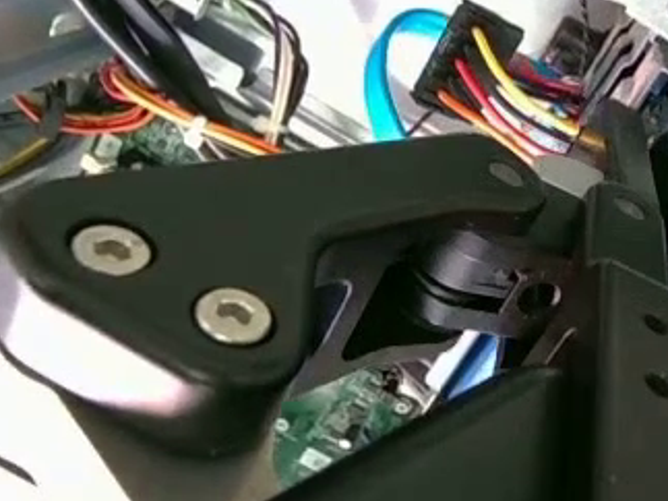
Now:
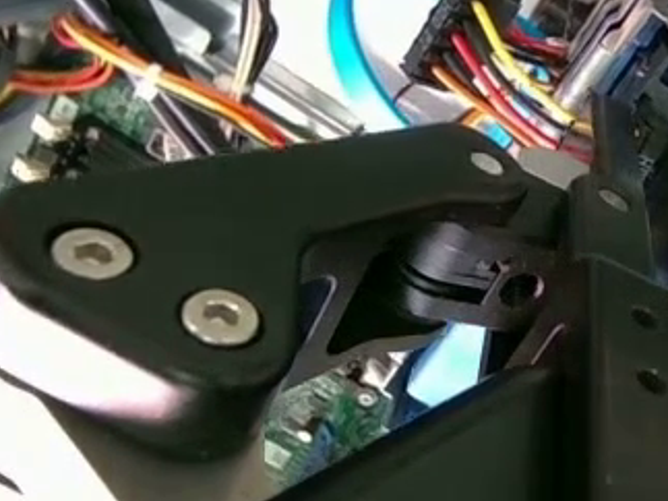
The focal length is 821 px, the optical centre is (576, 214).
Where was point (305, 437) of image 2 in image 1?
[345, 444]
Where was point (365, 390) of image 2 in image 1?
[401, 399]
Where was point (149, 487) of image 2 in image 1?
on the gripper
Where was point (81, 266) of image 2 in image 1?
on the gripper
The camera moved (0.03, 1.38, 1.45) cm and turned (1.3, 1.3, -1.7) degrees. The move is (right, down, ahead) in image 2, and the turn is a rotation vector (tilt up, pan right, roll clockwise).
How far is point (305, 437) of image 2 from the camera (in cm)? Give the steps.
In image 1: (345, 444)
Lens distortion: small
With the camera's turn undone = (345, 444) rotated by (-1.3, -1.3, 1.7) degrees = (316, 459)
Parallax in y = 459 - 437 = 22 px
Pixels from centre = 459 - 214 = 245 px
Depth = (focal length × move down - pixels from centre × move ahead) / parallax = (821 × 1.38 - 245 × 1.45) / 22 = (1132.98 - 355.25) / 22 = 777.73 / 22 = 35.4 cm
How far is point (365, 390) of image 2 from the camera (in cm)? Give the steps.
In image 1: (401, 399)
Lens distortion: small
With the camera's turn undone = (401, 399) rotated by (-1.3, -1.3, 1.7) degrees = (375, 414)
Parallax in y = 414 - 390 = 24 px
Pixels from centre = 414 - 214 = 200 px
Depth = (focal length × move down - pixels from centre × move ahead) / parallax = (821 × 1.38 - 200 × 1.45) / 24 = (1132.98 - 290) / 24 = 842.98 / 24 = 35.1 cm
